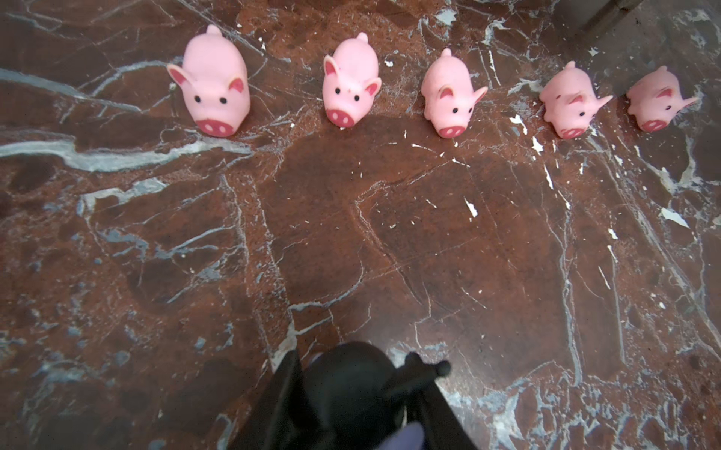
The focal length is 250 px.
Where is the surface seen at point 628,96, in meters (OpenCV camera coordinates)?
(0.251, -0.111, 0.236)

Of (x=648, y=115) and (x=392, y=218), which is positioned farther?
(x=648, y=115)

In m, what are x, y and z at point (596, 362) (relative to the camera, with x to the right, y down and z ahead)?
(0.148, 0.081, 0.157)

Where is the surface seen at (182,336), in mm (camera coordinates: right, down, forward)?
(-80, 48, 115)

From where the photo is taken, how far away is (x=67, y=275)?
11.1 cm

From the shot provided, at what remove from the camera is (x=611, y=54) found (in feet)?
0.820

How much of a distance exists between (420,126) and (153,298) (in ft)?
0.580

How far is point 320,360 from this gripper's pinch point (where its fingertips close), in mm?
22

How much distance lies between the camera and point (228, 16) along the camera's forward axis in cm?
16.4

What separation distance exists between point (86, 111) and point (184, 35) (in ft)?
0.222

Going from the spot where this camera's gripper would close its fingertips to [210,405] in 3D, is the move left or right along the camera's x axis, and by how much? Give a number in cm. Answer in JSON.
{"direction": "left", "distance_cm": 6.4}

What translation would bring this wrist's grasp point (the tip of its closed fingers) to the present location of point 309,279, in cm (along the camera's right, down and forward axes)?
(-2.6, -2.3, 3.9)

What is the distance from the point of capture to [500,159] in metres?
0.183

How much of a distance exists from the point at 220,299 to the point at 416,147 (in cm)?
14.2

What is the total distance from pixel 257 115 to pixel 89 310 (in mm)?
118

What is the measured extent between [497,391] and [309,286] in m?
0.117

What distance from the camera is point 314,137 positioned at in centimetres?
15.5

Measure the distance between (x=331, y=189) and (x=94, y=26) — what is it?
15.9 cm

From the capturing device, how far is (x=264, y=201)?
13.9 centimetres

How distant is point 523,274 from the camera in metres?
0.162

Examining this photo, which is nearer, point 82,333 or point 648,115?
point 82,333

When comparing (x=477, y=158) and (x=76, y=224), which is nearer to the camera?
(x=76, y=224)

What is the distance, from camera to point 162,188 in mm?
129

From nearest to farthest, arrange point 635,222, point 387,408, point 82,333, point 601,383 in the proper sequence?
1. point 387,408
2. point 82,333
3. point 601,383
4. point 635,222

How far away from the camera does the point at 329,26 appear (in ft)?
0.592

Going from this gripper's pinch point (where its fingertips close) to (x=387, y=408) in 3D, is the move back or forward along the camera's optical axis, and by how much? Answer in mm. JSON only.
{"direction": "back", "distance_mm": 23}

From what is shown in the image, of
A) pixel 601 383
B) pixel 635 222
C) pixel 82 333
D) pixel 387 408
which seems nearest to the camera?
pixel 387 408
